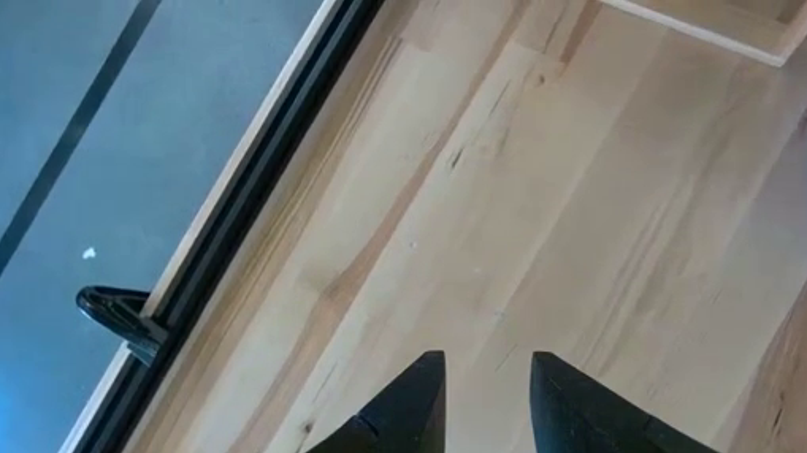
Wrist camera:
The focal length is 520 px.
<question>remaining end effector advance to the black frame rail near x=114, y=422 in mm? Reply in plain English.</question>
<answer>201 mm ahead.</answer>
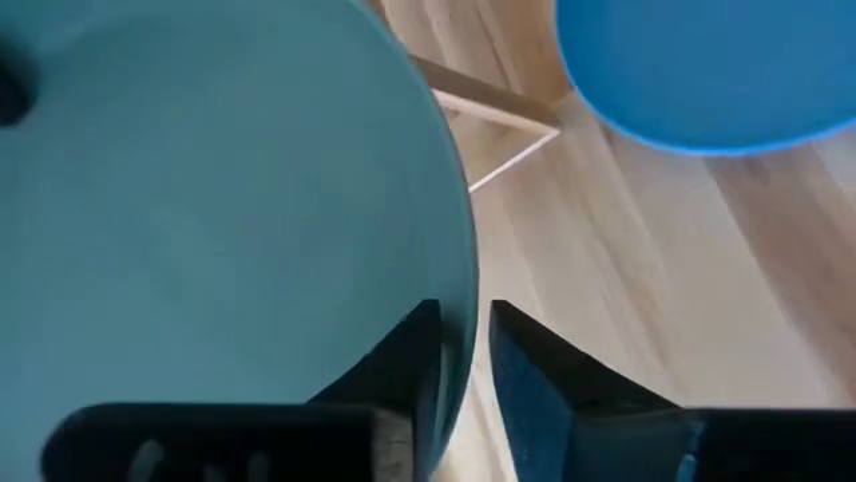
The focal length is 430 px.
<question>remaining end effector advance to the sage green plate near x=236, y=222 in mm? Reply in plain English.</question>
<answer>29 mm ahead.</answer>
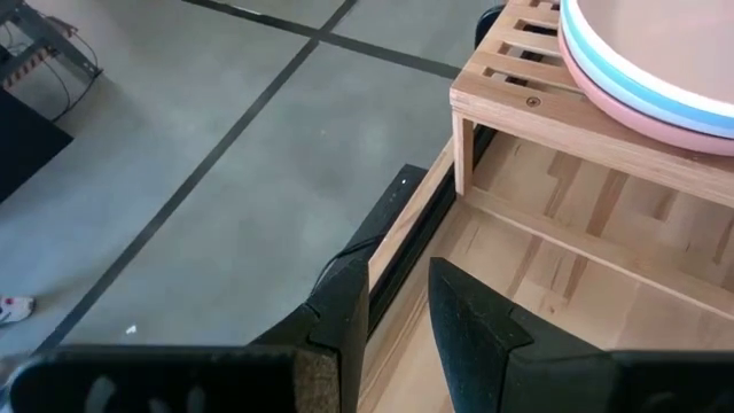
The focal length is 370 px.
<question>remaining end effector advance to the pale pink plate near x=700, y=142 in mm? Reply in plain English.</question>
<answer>93 mm ahead.</answer>
